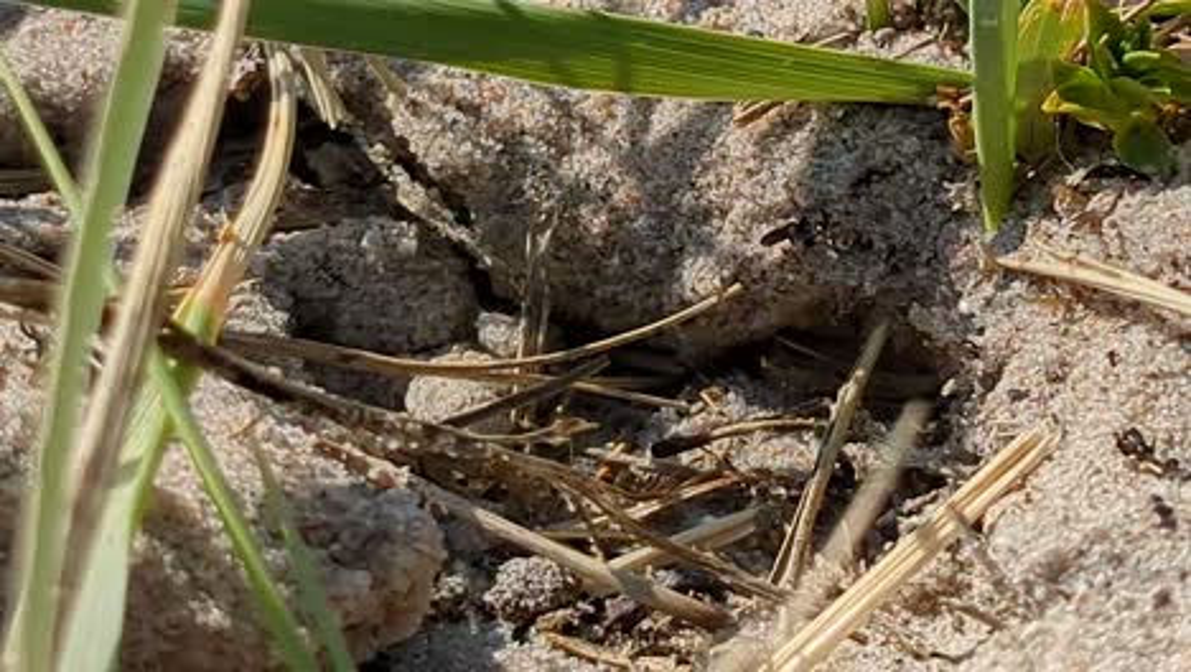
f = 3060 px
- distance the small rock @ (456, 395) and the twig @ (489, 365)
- around 0.4 inches
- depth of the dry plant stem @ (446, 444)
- around 10.1 inches
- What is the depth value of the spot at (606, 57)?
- around 10.9 inches
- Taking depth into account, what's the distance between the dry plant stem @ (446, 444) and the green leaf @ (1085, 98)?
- around 2.6 inches
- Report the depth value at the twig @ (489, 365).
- around 11.1 inches
